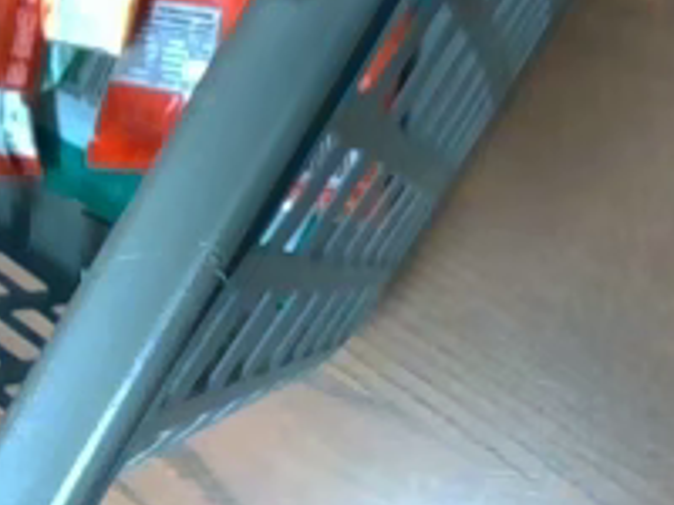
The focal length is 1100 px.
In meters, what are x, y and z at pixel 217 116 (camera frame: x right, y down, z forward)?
(-0.015, -0.018, 0.145)

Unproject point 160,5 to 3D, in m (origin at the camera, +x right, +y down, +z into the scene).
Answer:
(-0.060, -0.085, 0.378)

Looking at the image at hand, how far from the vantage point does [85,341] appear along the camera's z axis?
15.1cm

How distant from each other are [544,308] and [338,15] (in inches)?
11.05

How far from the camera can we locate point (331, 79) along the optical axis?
143 mm

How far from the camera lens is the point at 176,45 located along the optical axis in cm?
37.7

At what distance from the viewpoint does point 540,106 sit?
1.344 ft

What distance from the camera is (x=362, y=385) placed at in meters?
0.421

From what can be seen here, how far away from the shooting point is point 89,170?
1.372 feet

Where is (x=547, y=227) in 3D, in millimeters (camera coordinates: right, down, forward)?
(79, -10, 406)

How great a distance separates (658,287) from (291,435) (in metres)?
0.150

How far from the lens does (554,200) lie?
0.406m

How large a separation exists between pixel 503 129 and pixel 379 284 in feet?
0.267

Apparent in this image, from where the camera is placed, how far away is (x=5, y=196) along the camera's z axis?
432mm

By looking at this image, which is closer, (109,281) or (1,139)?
(109,281)

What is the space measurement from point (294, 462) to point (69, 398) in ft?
0.926

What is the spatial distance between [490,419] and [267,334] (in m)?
0.162

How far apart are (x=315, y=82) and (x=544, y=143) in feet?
0.916

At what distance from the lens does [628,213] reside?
1.304 feet

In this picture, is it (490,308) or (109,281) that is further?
(490,308)
